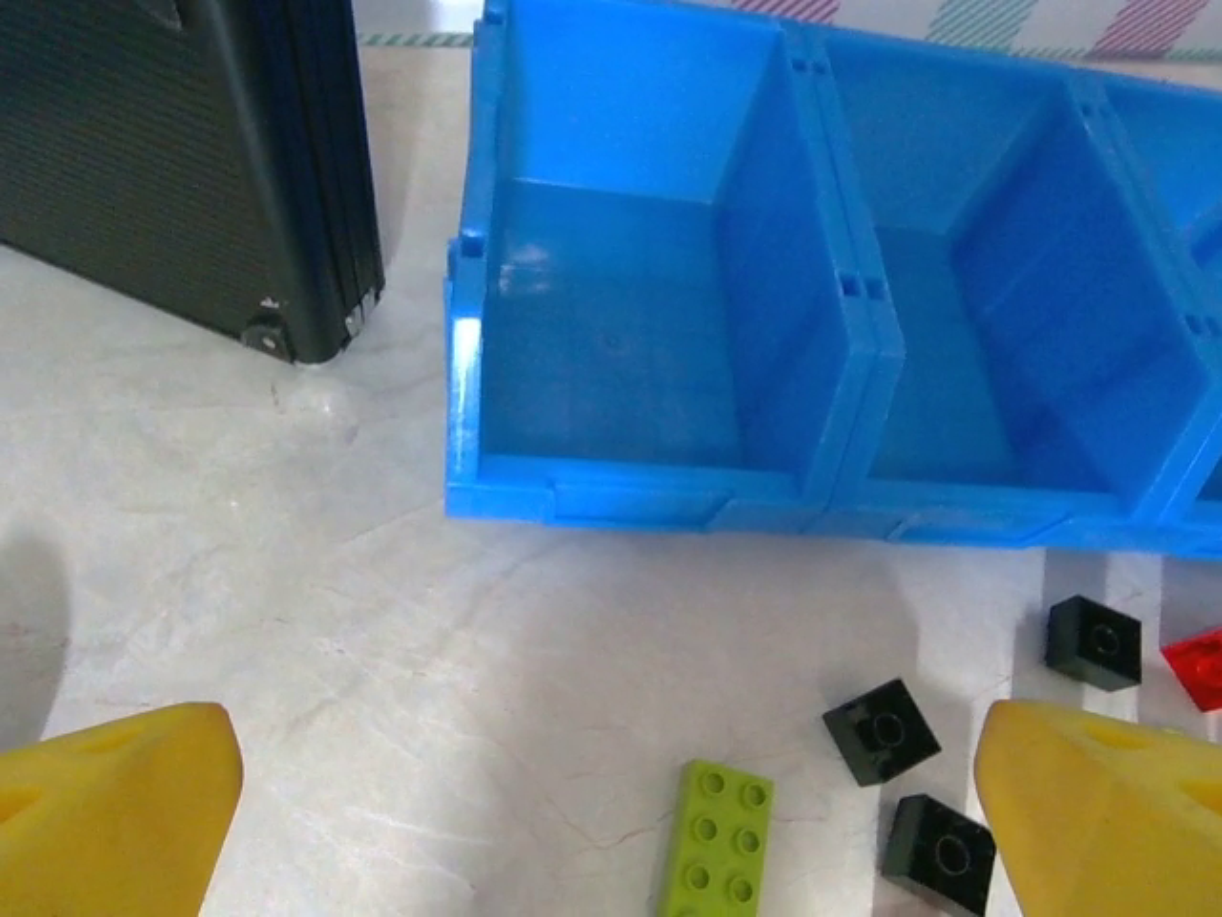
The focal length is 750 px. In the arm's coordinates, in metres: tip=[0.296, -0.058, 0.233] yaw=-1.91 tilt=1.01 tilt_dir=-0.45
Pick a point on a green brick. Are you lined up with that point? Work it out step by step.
Green brick: at (716, 841)
Where the gripper would land if lowered straight down: (502, 856)
Gap right in the picture ≈ 0.076 m
Gap up in the picture ≈ 0.004 m
Picture right, in the arm's axes = (cos(yaw), sin(yaw)) = (cos(-1.91), sin(-1.91)) = (-0.333, -0.943)
Picture up, in the arm's axes = (-sin(yaw), cos(yaw)) = (0.943, -0.333)
Move = gap right × picture right + gap up × picture up = 0.076 × (-0.333, -0.943) + 0.004 × (0.943, -0.333) = (-0.022, -0.073) m
New position = tip + move = (0.296, -0.058) + (-0.022, -0.073) = (0.274, -0.131) m
Distance to move = √((-0.022)² + (-0.073)²) = 0.076 m
Lined up (within 0.02 m)? 0.076 ≥ 0.02, so no
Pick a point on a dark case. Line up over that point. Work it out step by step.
Dark case: at (193, 155)
Where the gripper would land if lowered straight down: (502, 856)
Gap right in the picture ≈ -0.120 m
Gap up in the picture ≈ 0.192 m
Picture right, in the arm's axes = (cos(yaw), sin(yaw)) = (cos(-1.91), sin(-1.91)) = (-0.333, -0.943)
Picture up, in the arm's axes = (-sin(yaw), cos(yaw)) = (0.943, -0.333)
Move = gap right × picture right + gap up × picture up = -0.120 × (-0.333, -0.943) + 0.192 × (0.943, -0.333) = (0.221, 0.049) m
New position = tip + move = (0.296, -0.058) + (0.221, 0.049) = (0.517, -0.009) m
Distance to move = √(0.221² + 0.049²) = 0.226 m
Lined up before moving (within 0.02 m)? 0.226 ≥ 0.02, so no
